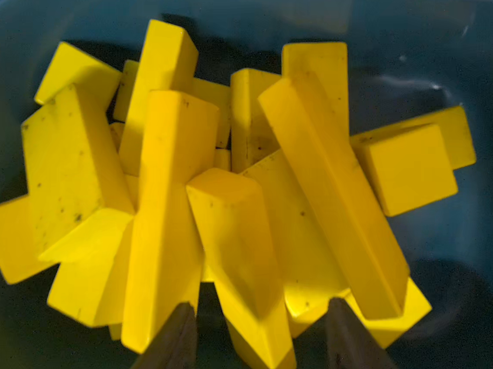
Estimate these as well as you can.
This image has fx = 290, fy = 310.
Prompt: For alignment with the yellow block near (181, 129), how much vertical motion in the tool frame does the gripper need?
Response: I'd say 4.9 cm up.

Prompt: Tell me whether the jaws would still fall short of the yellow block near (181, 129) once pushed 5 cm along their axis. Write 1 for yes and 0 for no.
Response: 0

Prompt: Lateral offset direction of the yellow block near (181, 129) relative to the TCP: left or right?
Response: Left, that's it.

